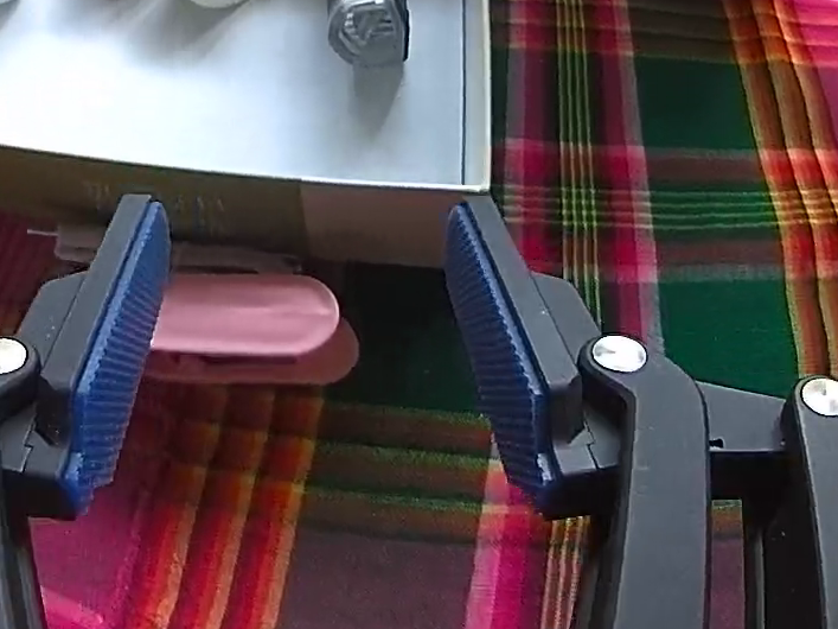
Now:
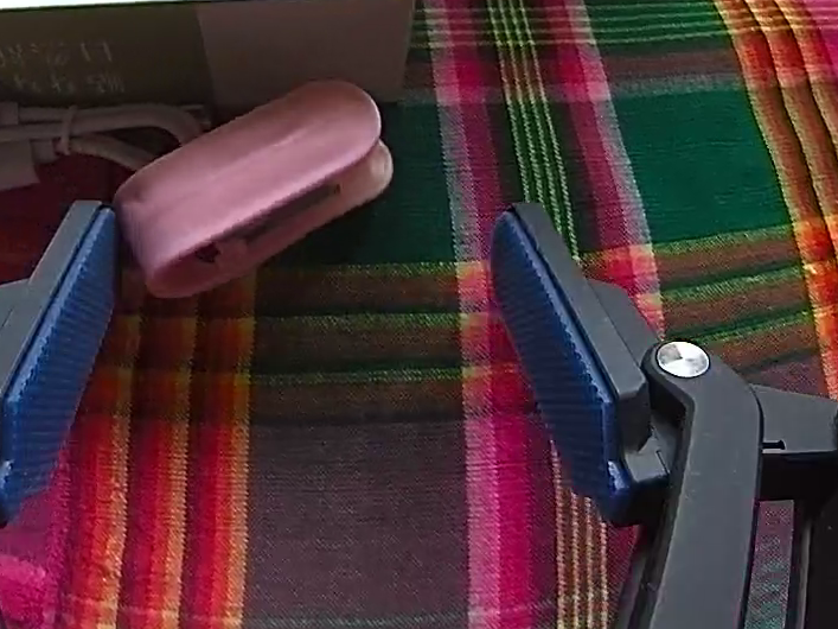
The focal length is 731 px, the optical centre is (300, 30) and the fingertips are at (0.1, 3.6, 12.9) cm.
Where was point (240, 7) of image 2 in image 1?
[339, 191]
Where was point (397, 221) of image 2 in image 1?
[449, 373]
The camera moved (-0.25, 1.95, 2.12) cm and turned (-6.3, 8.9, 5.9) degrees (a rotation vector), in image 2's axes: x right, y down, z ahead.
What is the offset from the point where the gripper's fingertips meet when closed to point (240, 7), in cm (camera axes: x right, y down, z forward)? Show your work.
Match in image 1: (339, 191)
Lens distortion: small
Corrected for the turn = (339, 191) rotated by (6.3, -8.9, -5.9) degrees = (238, 110)
Shift in y = 110 - 7 = 103 px
Pixels from centre = 110 - 30 = 80 px
Depth = (focal length * move down - pixels from centre * move ahead) / shift = (731 * 1.95 - 80 * 2.12) / 103 = (1425.45 - 169.6) / 103 = 1255.85 / 103 = 12.2 cm
Right of the camera = (x - centre x) * depth / focal length = (240 - 300) * 12.2 / 731 = -1.0 cm
Down from the camera = (y - centre y) * depth / focal length = (7 - 30) * 12.2 / 731 = -0.4 cm
Offset = (right, down, depth) - fingertips = (-1.0, -0.4, 12.2) - (0.1, 3.6, 12.9) = (-1.1, -4.0, -0.7) cm
Between the fingers? no
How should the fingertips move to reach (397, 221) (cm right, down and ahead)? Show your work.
Match in image 1: (449, 373)
Lens distortion: too large to triangulate
Depth ~ 13.2 cm
Right of the camera = (x - centre x) * depth / focal length = (397 - 300) * 13.2 / 731 = 1.8 cm
Down from the camera = (y - centre y) * depth / focal length = (221 - 30) * 13.2 / 731 = 3.4 cm
Offset = (right, down, depth) - fingertips = (1.8, 3.4, 13.2) - (0.1, 3.6, 12.9) = (1.7, -0.2, 0.3) cm
Between the fingers? yes
